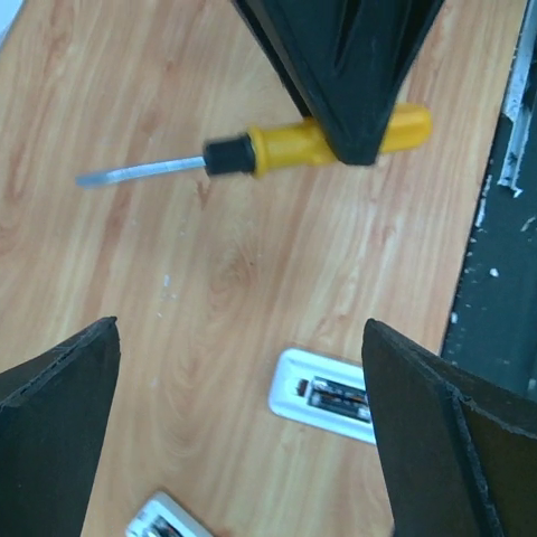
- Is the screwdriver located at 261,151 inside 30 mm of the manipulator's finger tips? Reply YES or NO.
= NO.
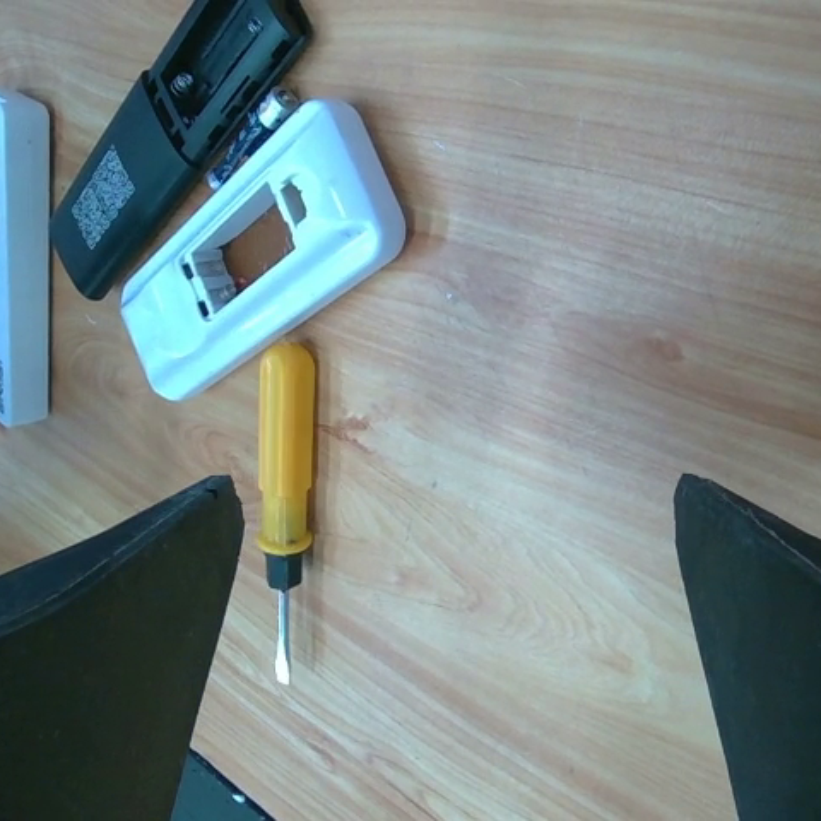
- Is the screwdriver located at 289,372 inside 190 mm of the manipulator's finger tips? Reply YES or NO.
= YES.
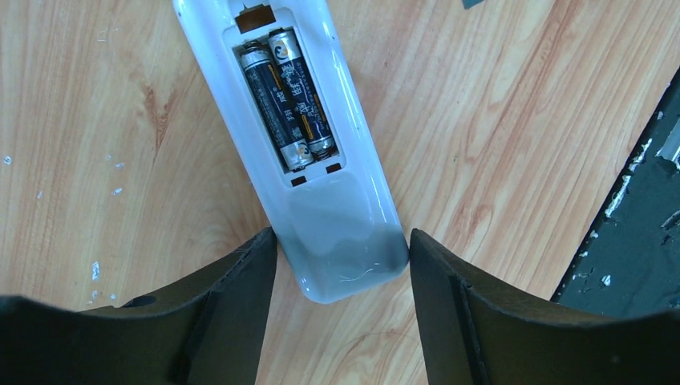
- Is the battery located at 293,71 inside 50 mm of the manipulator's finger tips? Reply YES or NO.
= NO.
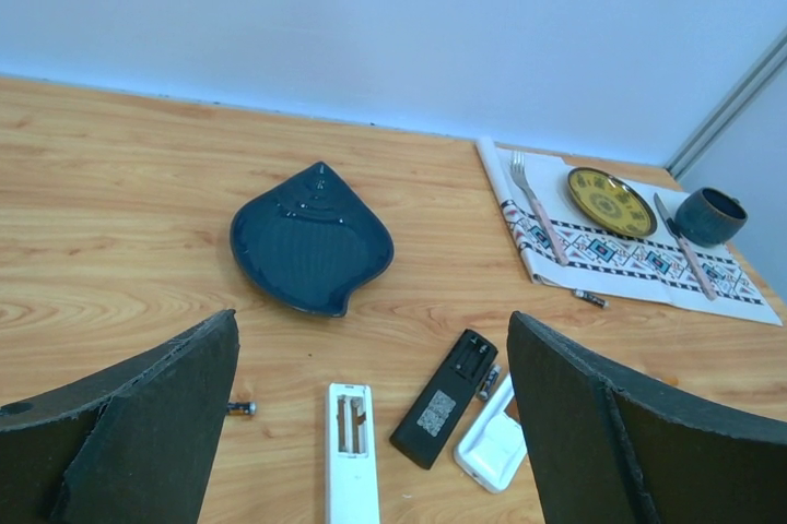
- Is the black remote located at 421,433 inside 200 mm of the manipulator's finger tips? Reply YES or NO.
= NO.
